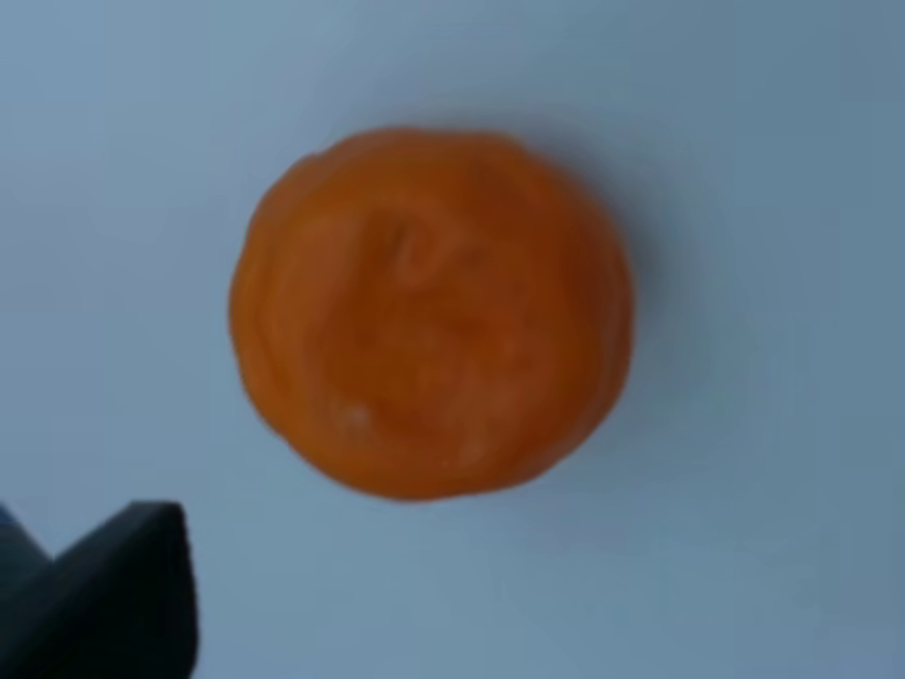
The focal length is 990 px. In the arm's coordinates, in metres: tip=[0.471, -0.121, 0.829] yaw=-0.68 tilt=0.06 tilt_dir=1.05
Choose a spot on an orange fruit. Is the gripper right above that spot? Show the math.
Orange fruit: pixel (432, 302)
Spot straight below the gripper: (552, 381)
Error right in the image ≈ -0.021 m
Error up in the image ≈ 0.013 m
Image right, in the arm's axes = (cos(yaw), sin(yaw)) = (cos(-0.68), sin(-0.68)) = (0.778, -0.629)
Image up, in the arm's axes = (-sin(yaw), cos(yaw)) = (0.629, 0.778)
Move = error right × image right + error up × image up = -0.021 × (0.778, -0.629) + 0.013 × (0.629, 0.778) = (-0.008, 0.023) m
Goal = tip + move = (0.471, -0.121) + (-0.008, 0.023) = (0.463, -0.098) m
Length of the move = √((-0.008)² + 0.023²) = 0.024 m
Lined up (within 0.02 m)? 0.024 ≥ 0.02, so no
